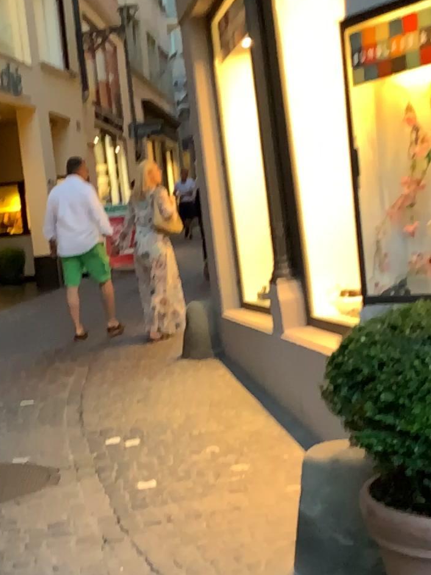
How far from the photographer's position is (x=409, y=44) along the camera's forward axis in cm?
314

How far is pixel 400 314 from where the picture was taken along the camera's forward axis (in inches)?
108

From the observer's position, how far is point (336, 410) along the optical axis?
269cm

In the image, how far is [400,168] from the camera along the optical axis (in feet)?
11.2
